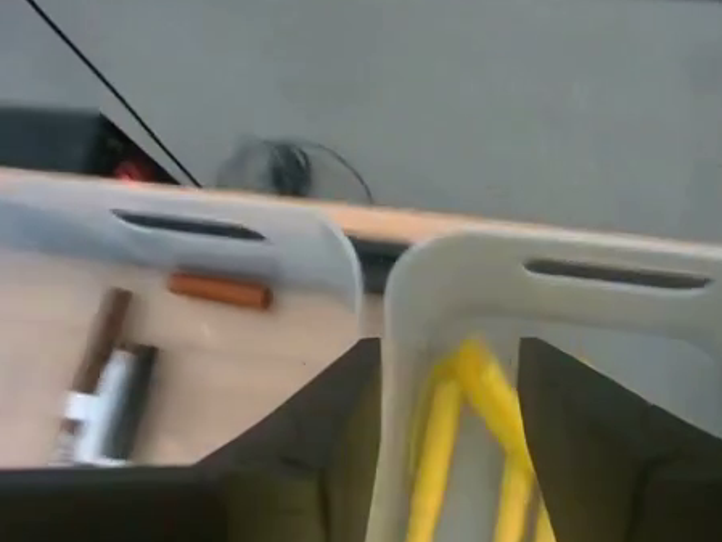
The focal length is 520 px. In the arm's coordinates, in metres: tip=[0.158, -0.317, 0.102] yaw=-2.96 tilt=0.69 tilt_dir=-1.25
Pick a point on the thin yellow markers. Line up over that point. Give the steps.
Thin yellow markers: at (441, 422)
Spot straight below the gripper: (458, 398)
Offset right in the picture ≈ -0.008 m
Offset up in the picture ≈ -0.009 m
Picture right, in the arm's axes = (cos(yaw), sin(yaw)) = (cos(-2.96), sin(-2.96)) = (-0.984, -0.181)
Picture up, in the arm's axes = (-sin(yaw), cos(yaw)) = (0.181, -0.984)
Move = offset right · picture right + offset up · picture up = -0.008 · (-0.984, -0.181) + (-0.009) · (0.181, -0.984) = (0.006, 0.010) m
Target = tip + move = (0.158, -0.317) + (0.006, 0.010) = (0.164, -0.307) m
Length of the move = √(0.006² + 0.010²) = 0.012 m
Lined up already (within 0.02 m)? 0.012 < 0.02, so yes
